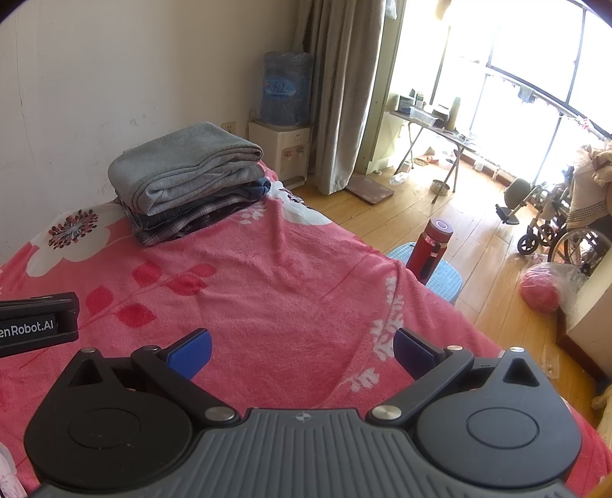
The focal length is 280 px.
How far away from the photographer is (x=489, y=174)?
233.0cm

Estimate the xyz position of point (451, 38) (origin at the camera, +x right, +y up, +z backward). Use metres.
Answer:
(1.071, 1.645, -1.409)

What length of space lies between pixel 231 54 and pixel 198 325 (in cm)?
128.8

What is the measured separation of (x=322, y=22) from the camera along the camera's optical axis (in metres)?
0.98

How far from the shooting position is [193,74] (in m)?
1.00

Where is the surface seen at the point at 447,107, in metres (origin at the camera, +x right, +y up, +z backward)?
(0.876, 0.955, -1.425)

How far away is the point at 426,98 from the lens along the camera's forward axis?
1.74m

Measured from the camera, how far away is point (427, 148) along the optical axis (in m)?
2.20

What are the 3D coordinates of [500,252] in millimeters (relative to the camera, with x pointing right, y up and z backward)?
(1175, 60, -1442)

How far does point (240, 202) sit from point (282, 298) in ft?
0.70

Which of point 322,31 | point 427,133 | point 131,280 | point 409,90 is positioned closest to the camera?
point 131,280

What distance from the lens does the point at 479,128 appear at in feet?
7.11

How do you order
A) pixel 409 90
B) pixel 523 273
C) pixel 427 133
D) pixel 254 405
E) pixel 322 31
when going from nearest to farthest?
pixel 254 405
pixel 322 31
pixel 523 273
pixel 409 90
pixel 427 133

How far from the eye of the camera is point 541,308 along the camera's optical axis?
109.1 cm

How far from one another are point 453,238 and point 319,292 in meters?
1.38

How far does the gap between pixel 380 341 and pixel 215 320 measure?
19.7 centimetres

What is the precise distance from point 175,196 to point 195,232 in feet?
0.23

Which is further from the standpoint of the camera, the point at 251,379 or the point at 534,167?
the point at 534,167

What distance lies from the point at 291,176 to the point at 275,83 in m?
0.54

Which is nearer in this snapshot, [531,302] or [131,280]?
[131,280]

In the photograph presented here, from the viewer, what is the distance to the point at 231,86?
1.17m

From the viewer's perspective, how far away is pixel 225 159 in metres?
0.40

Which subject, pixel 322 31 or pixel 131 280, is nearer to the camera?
pixel 131 280
